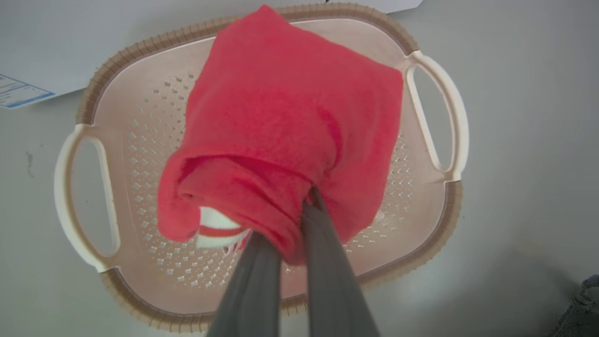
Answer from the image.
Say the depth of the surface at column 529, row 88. 37.6 cm
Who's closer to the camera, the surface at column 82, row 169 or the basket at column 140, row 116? the basket at column 140, row 116
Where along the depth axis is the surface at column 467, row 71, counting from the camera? 37.4 cm
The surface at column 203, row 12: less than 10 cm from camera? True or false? false
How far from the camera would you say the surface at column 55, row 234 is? 31.3 cm
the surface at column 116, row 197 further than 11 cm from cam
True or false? true
